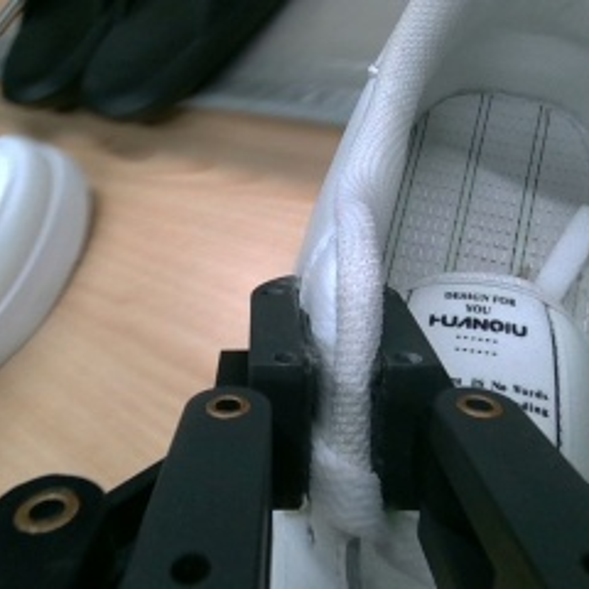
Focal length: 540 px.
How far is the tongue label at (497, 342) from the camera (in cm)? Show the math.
Actual size ≈ 4.5 cm
Opposite edges: (410, 291), (556, 377)
Size in pixels = √((556 - 410)² + (377 - 291)²) = 169 px
Distance = focal length × actual size / size in pixels = 540 × 4.5 / 169 = 14.4 cm
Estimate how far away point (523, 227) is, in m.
0.167
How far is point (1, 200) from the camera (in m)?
0.286
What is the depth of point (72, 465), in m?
0.263
